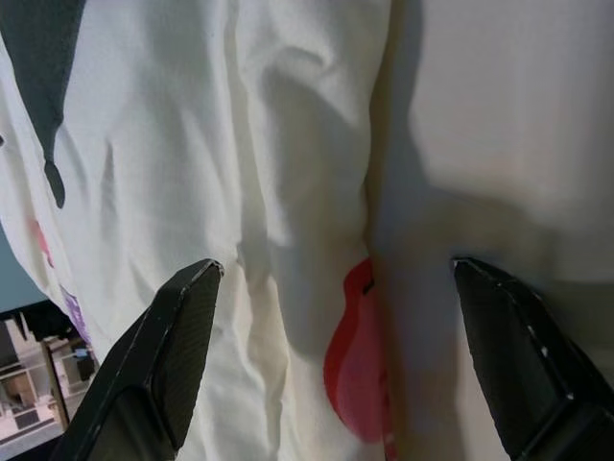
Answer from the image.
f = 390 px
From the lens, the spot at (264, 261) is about 12 cm away.
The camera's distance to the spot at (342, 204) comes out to 10 cm.
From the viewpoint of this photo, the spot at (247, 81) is 9 cm away.
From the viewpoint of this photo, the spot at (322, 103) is 9 cm away.
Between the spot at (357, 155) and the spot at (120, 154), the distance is 8 cm.
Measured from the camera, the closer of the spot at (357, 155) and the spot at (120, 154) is the spot at (357, 155).
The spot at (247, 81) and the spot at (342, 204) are 4 cm apart.
